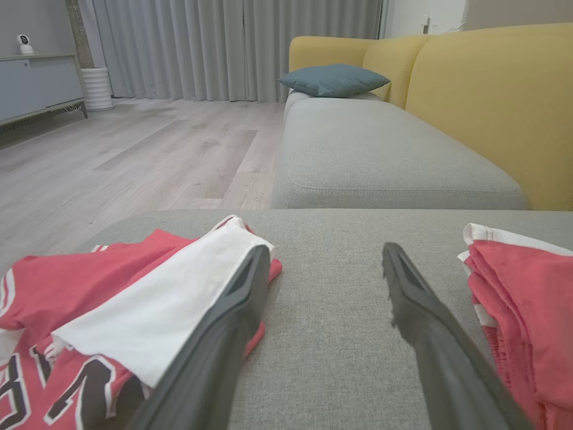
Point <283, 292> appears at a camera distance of 10 inches.
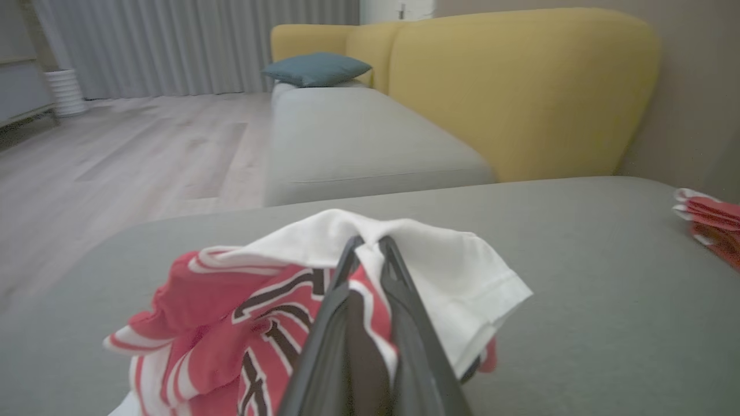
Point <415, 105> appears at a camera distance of 48 inches.
